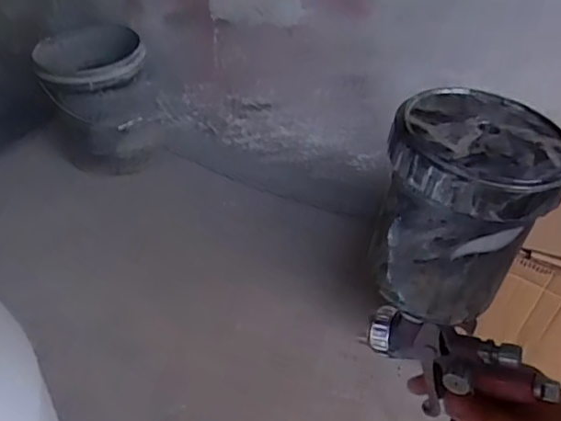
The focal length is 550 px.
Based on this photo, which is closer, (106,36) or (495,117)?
(495,117)

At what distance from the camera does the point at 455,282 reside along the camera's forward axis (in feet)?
1.023

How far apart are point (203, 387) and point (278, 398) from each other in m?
0.159

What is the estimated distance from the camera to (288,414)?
111.8 cm

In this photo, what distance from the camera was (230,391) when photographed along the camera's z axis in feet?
3.778

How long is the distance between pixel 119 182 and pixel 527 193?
1.880 m

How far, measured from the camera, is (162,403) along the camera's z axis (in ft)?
3.767

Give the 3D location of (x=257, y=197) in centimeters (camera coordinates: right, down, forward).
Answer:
(-7.1, -4.3, 174.9)

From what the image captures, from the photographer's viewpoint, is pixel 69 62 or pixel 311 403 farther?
pixel 69 62

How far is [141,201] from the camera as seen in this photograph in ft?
6.588

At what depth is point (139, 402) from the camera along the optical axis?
113.9cm

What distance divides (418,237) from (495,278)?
0.057 m

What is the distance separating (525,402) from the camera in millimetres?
376

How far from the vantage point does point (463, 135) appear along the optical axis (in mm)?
281

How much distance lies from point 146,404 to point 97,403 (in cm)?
9.7

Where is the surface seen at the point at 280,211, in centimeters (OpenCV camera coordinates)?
(0.2, 0.4, 174.7)

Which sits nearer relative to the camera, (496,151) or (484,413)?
(496,151)

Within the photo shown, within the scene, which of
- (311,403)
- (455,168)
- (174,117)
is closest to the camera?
(455,168)

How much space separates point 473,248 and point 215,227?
164.1 cm

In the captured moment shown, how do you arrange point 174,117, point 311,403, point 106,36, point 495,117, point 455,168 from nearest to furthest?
1. point 455,168
2. point 495,117
3. point 311,403
4. point 106,36
5. point 174,117

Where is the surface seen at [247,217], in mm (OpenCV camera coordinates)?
(-108, 23, 1819)

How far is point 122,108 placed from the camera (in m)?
1.663

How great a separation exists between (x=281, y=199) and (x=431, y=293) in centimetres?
139.0
